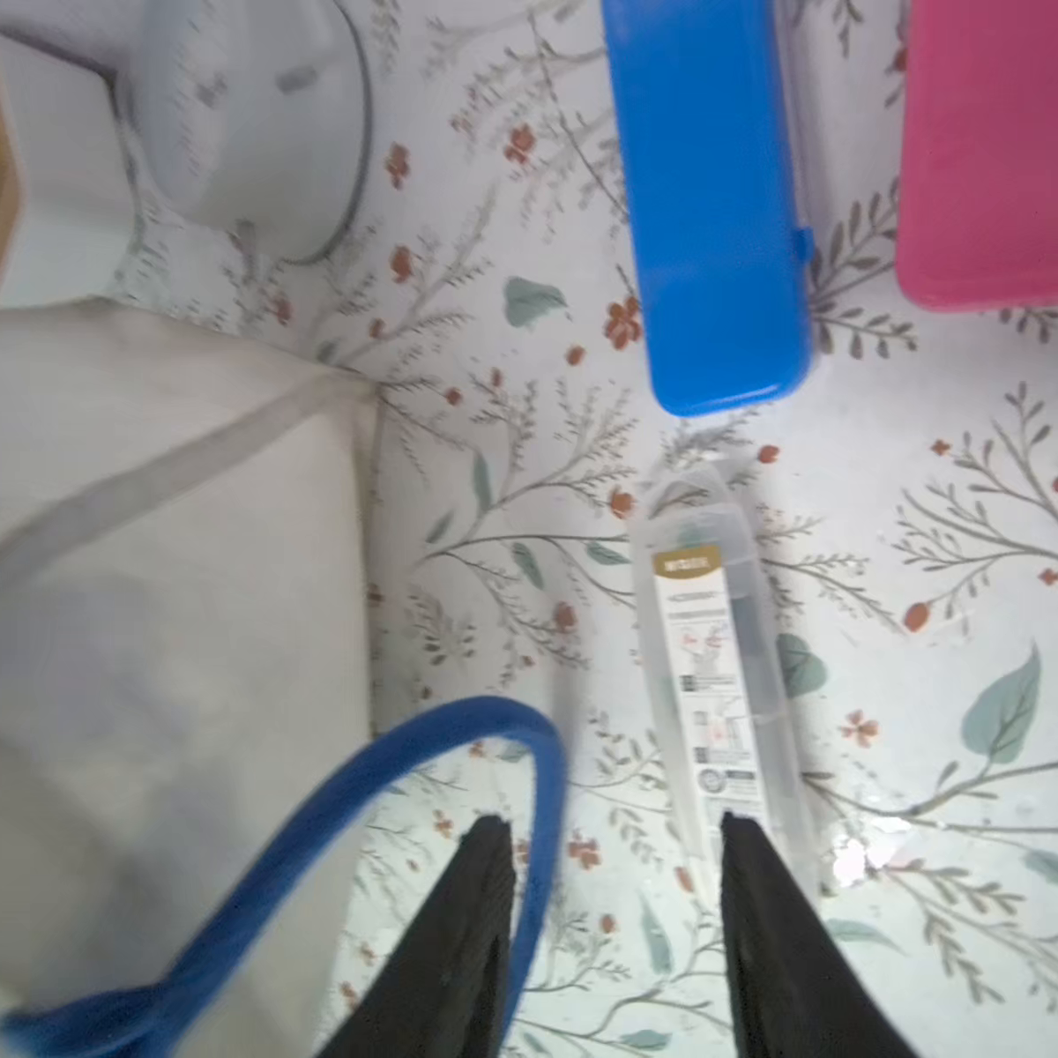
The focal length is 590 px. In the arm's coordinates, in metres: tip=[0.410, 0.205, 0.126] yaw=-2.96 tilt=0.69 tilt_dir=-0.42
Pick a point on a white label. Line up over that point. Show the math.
White label: at (711, 661)
Where the gripper would land: (820, 663)
Offset right in the picture ≈ -0.029 m
Offset up in the picture ≈ 0.000 m
Picture right, in the arm's axes = (cos(yaw), sin(yaw)) = (cos(-2.96), sin(-2.96)) = (-0.984, -0.181)
Picture up, in the arm's axes = (-sin(yaw), cos(yaw)) = (0.181, -0.984)
Move = offset right × picture right + offset up × picture up = -0.029 × (-0.984, -0.181) + 0.000 × (0.181, -0.984) = (0.029, 0.005) m
Target = tip + move = (0.410, 0.205) + (0.029, 0.005) = (0.439, 0.210) m
Distance to move = √(0.029² + 0.005²) = 0.029 m
Already lined up (within 0.02 m)? 0.029 ≥ 0.02, so no
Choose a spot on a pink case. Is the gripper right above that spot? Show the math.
Pink case: at (1040, 154)
Where the gripper would land: (820, 663)
Offset right in the picture ≈ 0.049 m
Offset up in the picture ≈ 0.123 m
Picture right, in the arm's axes = (cos(yaw), sin(yaw)) = (cos(-2.96), sin(-2.96)) = (-0.984, -0.181)
Picture up, in the arm's axes = (-sin(yaw), cos(yaw)) = (0.181, -0.984)
Move = offset right × picture right + offset up × picture up = 0.049 × (-0.984, -0.181) + 0.123 × (0.181, -0.984) = (-0.026, -0.130) m
Target = tip + move = (0.410, 0.205) + (-0.026, -0.130) = (0.384, 0.075) m
Distance to move = √((-0.026)² + (-0.130)²) = 0.133 m
Lined up (within 0.02 m)? 0.133 ≥ 0.02, so no
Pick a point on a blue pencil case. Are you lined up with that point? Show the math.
Blue pencil case: at (718, 203)
Where the gripper would land: (820, 663)
Offset right in the picture ≈ -0.028 m
Offset up in the picture ≈ 0.130 m
Picture right, in the arm's axes = (cos(yaw), sin(yaw)) = (cos(-2.96), sin(-2.96)) = (-0.984, -0.181)
Picture up, in the arm's axes = (-sin(yaw), cos(yaw)) = (0.181, -0.984)
Move = offset right × picture right + offset up × picture up = -0.028 × (-0.984, -0.181) + 0.130 × (0.181, -0.984) = (0.051, -0.123) m
Target = tip + move = (0.410, 0.205) + (0.051, -0.123) = (0.461, 0.082) m
Distance to move = √(0.051² + (-0.123)²) = 0.133 m
Lined up (within 0.02 m)? 0.133 ≥ 0.02, so no
